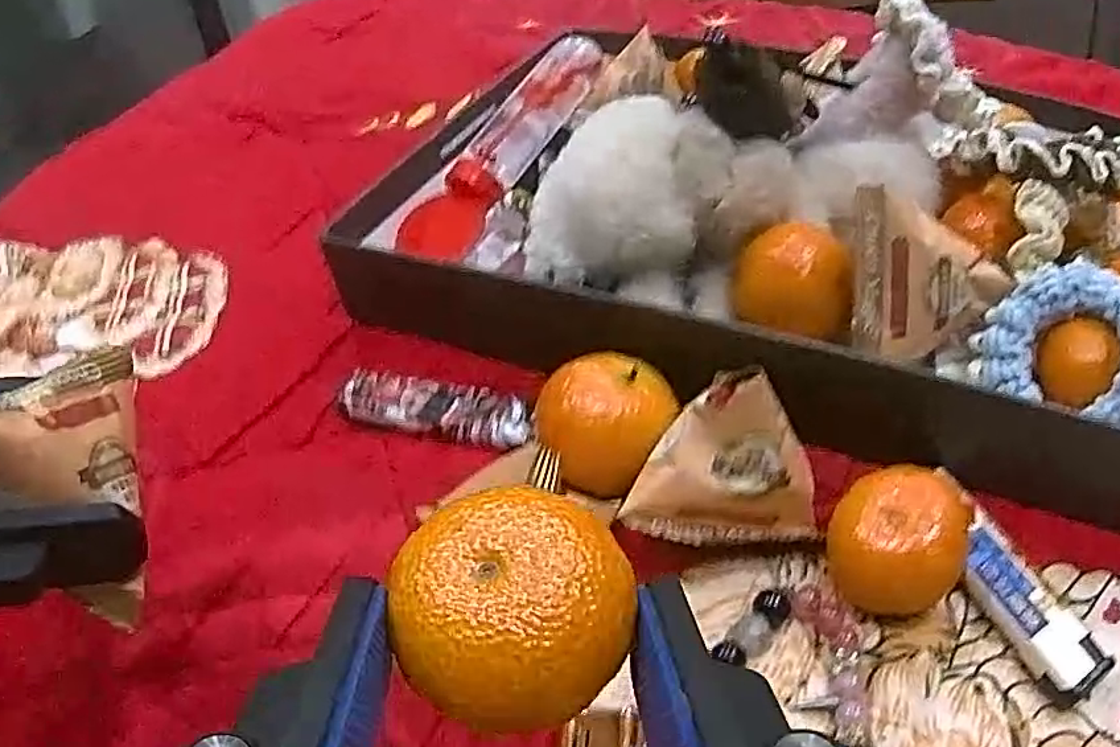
**To centre the dark tray near (790, 361) in the photo, should the dark tray near (790, 361) be slid left or right, as seen from the camera?**
left

**Which side of the image, left or right, is farther from the dark tray near (790, 361)?**
left

